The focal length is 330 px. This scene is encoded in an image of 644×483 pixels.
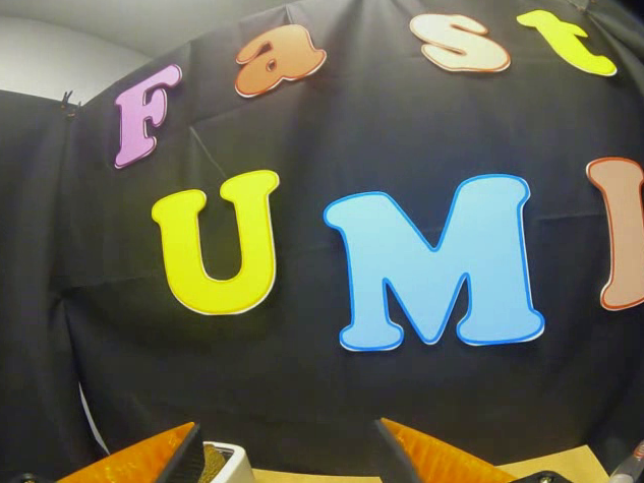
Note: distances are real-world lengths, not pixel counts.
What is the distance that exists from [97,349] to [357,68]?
95.4 centimetres

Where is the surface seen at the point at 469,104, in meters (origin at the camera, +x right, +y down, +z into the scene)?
(0.270, -0.290, 0.503)

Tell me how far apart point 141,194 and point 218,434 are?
26.08 inches

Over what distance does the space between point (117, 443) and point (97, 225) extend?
69.5 cm

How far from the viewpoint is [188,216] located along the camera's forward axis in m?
0.646

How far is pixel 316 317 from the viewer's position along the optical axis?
550mm

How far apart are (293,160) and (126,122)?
535mm

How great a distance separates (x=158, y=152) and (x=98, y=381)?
2.268 feet

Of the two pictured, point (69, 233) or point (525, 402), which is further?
point (69, 233)

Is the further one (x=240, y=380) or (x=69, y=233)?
(x=69, y=233)

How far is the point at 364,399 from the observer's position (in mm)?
509

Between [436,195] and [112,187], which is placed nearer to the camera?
[436,195]

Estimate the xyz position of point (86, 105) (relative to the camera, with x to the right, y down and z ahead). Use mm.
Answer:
(-728, -551, 776)

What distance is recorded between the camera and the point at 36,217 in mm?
675

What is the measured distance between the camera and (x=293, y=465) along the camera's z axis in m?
0.535

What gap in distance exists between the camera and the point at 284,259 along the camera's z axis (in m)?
0.579

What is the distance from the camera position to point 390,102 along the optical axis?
55.1 cm

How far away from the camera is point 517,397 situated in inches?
16.88

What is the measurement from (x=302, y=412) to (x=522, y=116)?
0.748m

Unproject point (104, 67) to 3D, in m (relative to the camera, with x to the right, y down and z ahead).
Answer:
(-1.393, -1.455, 1.566)

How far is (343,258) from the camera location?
547 millimetres
